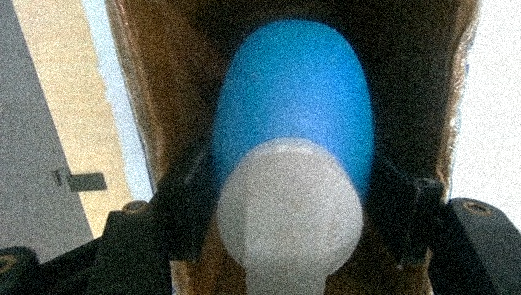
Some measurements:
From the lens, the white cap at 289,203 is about 6 cm away.
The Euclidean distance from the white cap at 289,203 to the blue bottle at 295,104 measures 3 cm.
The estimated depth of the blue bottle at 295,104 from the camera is 8 cm.
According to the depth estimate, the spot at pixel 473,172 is 25 cm from the camera.
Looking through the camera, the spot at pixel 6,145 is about 101 cm away.
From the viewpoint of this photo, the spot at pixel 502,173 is 24 cm away.
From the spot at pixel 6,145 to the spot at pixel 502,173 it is 142 cm.
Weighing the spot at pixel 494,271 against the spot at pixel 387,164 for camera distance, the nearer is the spot at pixel 494,271.
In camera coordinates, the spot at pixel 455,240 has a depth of 6 cm.
